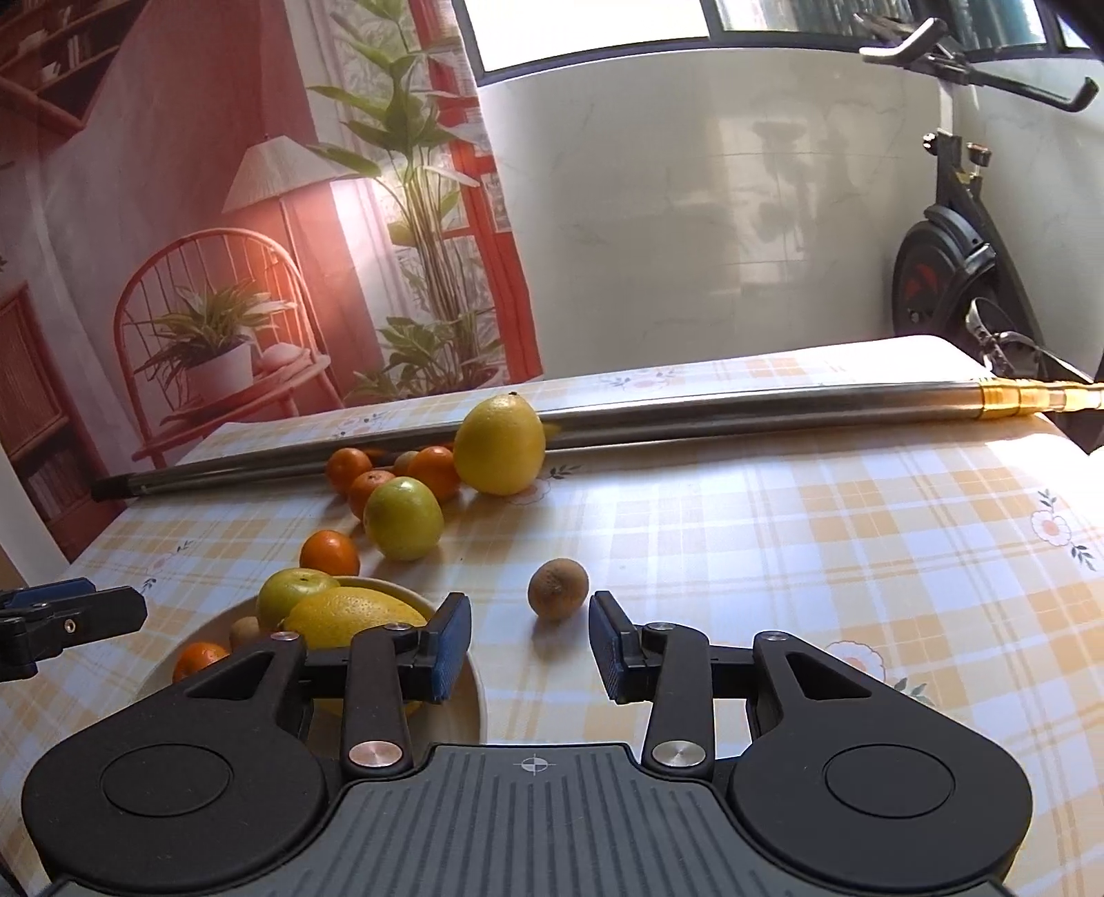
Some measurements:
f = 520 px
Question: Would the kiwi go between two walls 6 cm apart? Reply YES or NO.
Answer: YES.

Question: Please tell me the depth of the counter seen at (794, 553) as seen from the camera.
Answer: About 22.4 cm.

